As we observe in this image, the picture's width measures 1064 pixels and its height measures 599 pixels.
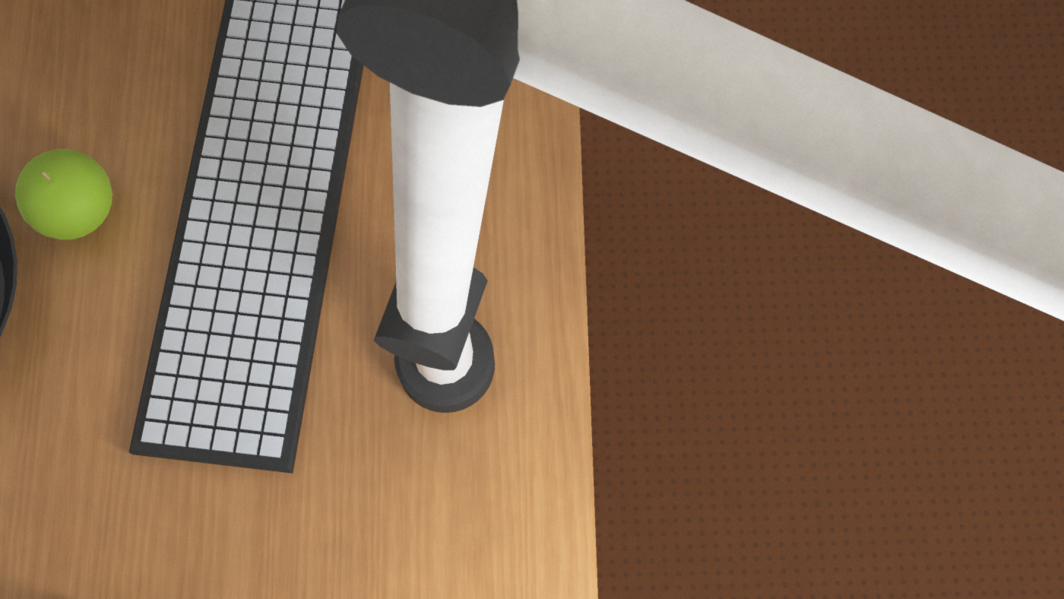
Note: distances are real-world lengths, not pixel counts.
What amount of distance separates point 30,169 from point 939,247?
787 mm

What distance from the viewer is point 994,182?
1.325ft

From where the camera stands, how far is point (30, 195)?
0.972 m

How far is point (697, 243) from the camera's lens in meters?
1.819

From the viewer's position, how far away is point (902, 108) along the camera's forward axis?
40.7 centimetres

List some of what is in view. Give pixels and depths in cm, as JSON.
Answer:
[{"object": "keyboard", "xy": [252, 241], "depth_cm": 101.2}]

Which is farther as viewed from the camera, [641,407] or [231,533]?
[641,407]

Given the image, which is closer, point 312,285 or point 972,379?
point 312,285

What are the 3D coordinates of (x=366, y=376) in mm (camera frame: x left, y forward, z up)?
(135, 996, -63)

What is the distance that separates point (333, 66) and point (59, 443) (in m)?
0.388

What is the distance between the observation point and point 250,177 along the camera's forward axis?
1028mm

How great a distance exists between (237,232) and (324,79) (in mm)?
155

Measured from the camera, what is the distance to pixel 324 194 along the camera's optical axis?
40.31 inches

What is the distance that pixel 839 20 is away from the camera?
192.7cm

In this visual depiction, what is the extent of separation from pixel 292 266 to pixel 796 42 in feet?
3.801

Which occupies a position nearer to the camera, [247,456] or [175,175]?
[247,456]

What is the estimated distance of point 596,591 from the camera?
37.30 inches

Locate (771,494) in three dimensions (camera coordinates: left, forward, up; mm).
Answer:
(-337, 1711, -274)
